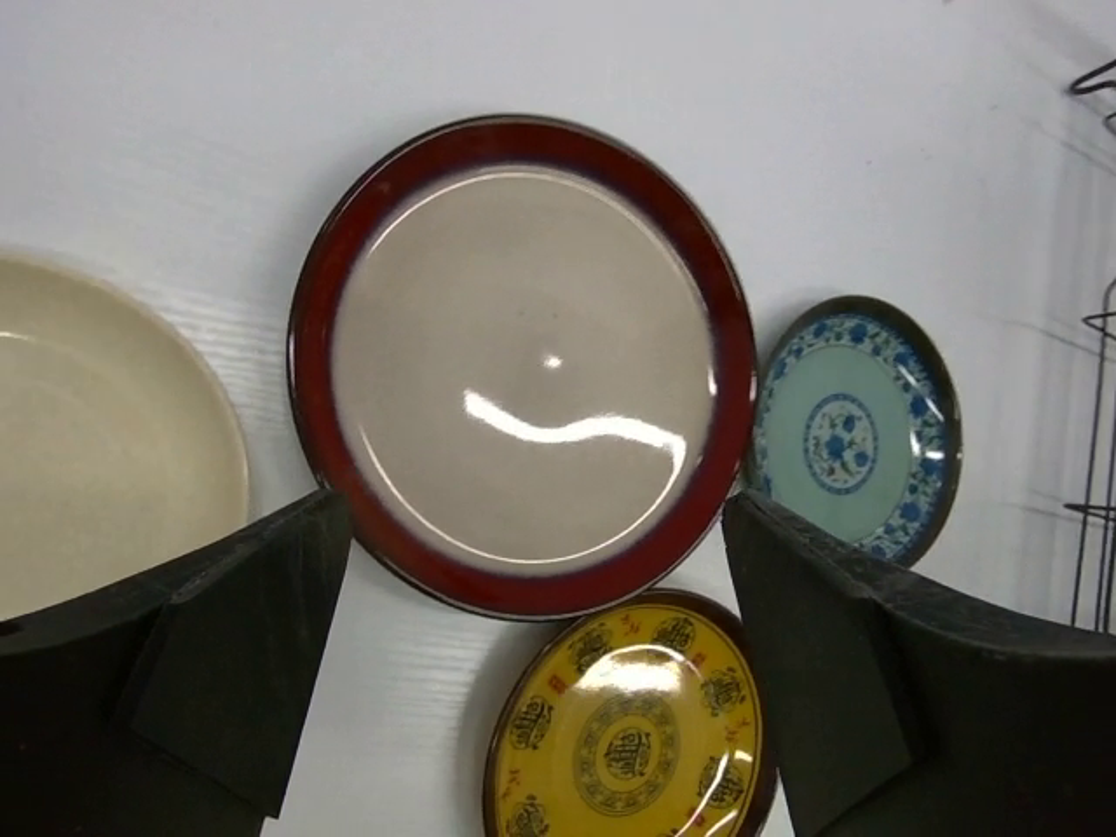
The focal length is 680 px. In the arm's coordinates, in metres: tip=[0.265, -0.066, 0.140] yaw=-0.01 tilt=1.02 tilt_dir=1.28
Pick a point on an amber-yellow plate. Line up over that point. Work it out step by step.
Amber-yellow plate: pixel (630, 736)
Where the gripper would land: (414, 492)
Offset right in the image ~ 0.100 m
Offset up in the image ~ -0.110 m
Image right, in the arm's axes = (cos(yaw), sin(yaw)) = (cos(-0.01), sin(-0.01)) = (1.000, -0.010)
Image up, in the arm's axes = (-sin(yaw), cos(yaw)) = (0.010, 1.000)
Move = offset right * image right + offset up * image up = 0.100 * (1.000, -0.010) + (-0.110) * (0.010, 1.000) = (0.099, -0.111) m
Target = tip + move = (0.265, -0.066) + (0.099, -0.111) = (0.364, -0.177) m
Length of the move = sqrt(0.099**2 + (-0.111)**2) = 0.149 m
Lined up before moving (within 0.02 m)? 0.149 >= 0.02, so no
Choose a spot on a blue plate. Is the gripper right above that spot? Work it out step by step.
Blue plate: pixel (858, 419)
Where the gripper would land: (414, 492)
Offset right in the image ~ 0.239 m
Offset up in the image ~ 0.036 m
Image right, in the arm's axes = (cos(yaw), sin(yaw)) = (cos(-0.01), sin(-0.01)) = (1.000, -0.010)
Image up, in the arm's axes = (-sin(yaw), cos(yaw)) = (0.010, 1.000)
Move = offset right * image right + offset up * image up = 0.239 * (1.000, -0.010) + 0.036 * (0.010, 1.000) = (0.239, 0.034) m
Target = tip + move = (0.265, -0.066) + (0.239, 0.034) = (0.504, -0.032) m
Length of the move = sqrt(0.239**2 + 0.034**2) = 0.241 m
Lined up (within 0.02 m)? 0.241 >= 0.02, so no
